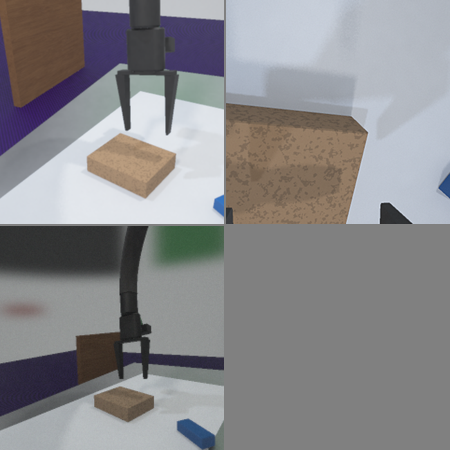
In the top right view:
> Estimate depth: the box near <252, 163>. Report lengths in millimeters.
Its depth is about 148 mm.
> Determine whether the point at <240, 75> is positioned at a distance of less than 72 mm from the camera.
No
> Please tell me the depth of the point at <243, 162> as seen from the camera. Report lengths in millimeters.
146 mm.
> the point at <363, 214> further than 460 mm from cam
No
> Less than 500 mm from the camera: is that where the point at <405, 202> is?
Yes
> how about the point at <242, 57>, is it farther than 350 mm from the camera
No
> Is it the case that the point at <230, 20> is closer to the camera than the point at <381, 98>?
Yes
